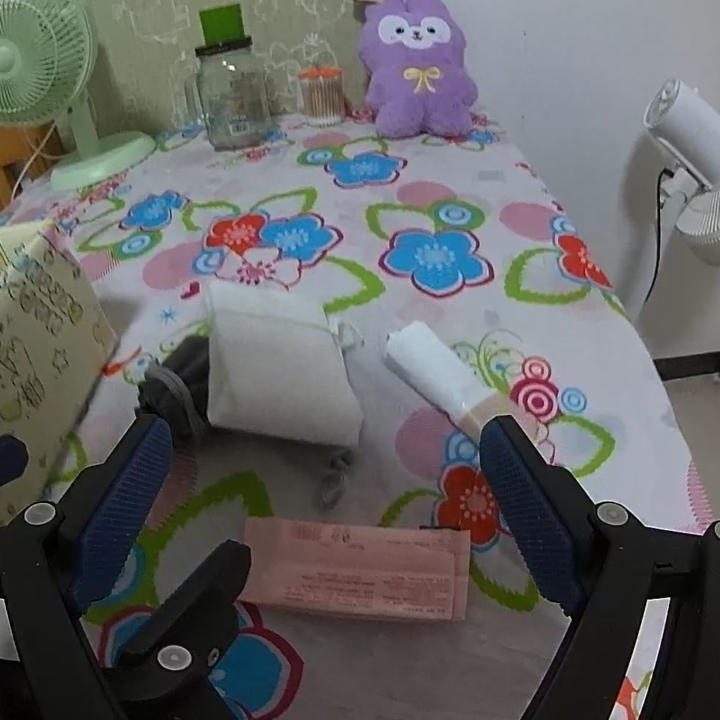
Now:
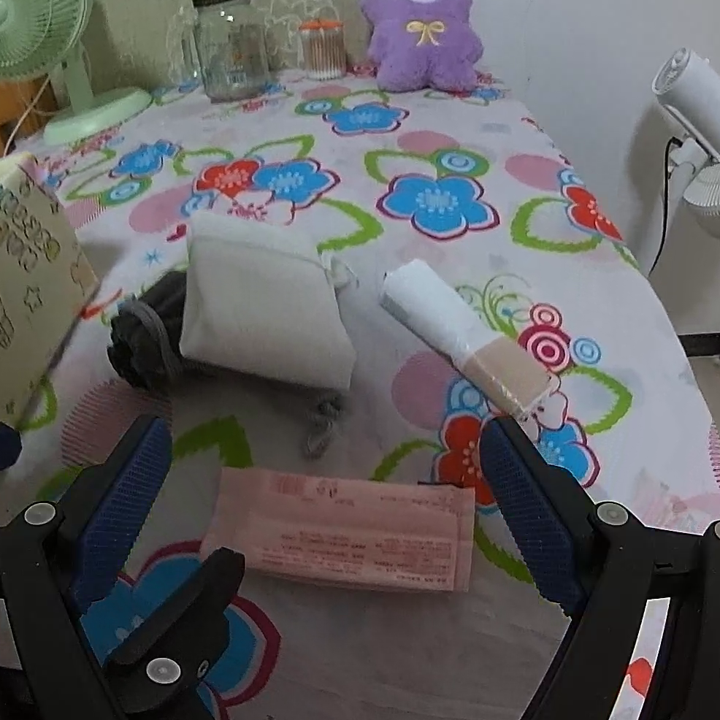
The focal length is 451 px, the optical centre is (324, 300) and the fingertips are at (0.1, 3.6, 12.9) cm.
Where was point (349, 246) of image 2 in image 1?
[353, 306]
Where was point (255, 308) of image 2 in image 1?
[273, 378]
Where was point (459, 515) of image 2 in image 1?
[456, 554]
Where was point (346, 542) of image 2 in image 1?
[358, 580]
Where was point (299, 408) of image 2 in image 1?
[314, 463]
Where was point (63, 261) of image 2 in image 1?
[86, 322]
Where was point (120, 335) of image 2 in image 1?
[148, 399]
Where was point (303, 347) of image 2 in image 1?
[316, 410]
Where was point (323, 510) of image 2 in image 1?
[337, 553]
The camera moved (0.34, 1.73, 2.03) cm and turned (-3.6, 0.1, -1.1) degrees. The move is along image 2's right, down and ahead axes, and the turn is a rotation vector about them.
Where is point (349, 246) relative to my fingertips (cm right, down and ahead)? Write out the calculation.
Same point in image 1: (353, 306)
Lens distortion: small
Corrected for the turn = (353, 306) rotated by (3.6, -0.1, 1.1) degrees = (352, 278)
Shift in y = 278 - 246 = 32 px
Pixels from centre = 278 - 300 = -22 px
Depth = (focal length * move down - pixels from centre * move ahead) / shift = (451 * 1.73 - (-22) * 2.03) / 32 = (780.23 - (-44.66)) / 32 = 824.89 / 32 = 25.8 cm
Right of the camera = (x - centre x) * depth / focal length = (349 - 324) * 25.8 / 451 = 1.4 cm
Down from the camera = (y - centre y) * depth / focal length = (246 - 300) * 25.8 / 451 = -3.1 cm
Offset = (right, down, depth) - fingertips = (1.4, -3.1, 25.8) - (0.1, 3.6, 12.9) = (1.3, -6.7, 12.9) cm
If I closed now, would that point be between the fingertips? no
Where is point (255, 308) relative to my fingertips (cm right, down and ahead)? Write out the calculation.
Same point in image 1: (273, 378)
Lens distortion: small
Corrected for the turn = (273, 378) rotated by (3.6, -0.1, 1.1) degrees = (271, 348)
Shift in y = 348 - 308 = 40 px
Pixels from centre = 348 - 300 = 48 px
Depth = (focal length * move down - pixels from centre * move ahead) / shift = (451 * 1.73 - 48 * 2.03) / 40 = (780.23 - 97.44) / 40 = 682.79 / 40 = 17.1 cm
Right of the camera = (x - centre x) * depth / focal length = (255 - 324) * 17.1 / 451 = -2.6 cm
Down from the camera = (y - centre y) * depth / focal length = (308 - 300) * 17.1 / 451 = 0.3 cm
Offset = (right, down, depth) - fingertips = (-2.6, 0.3, 17.1) - (0.1, 3.6, 12.9) = (-2.7, -3.3, 4.2) cm
If I closed now, would that point be between the fingertips? no
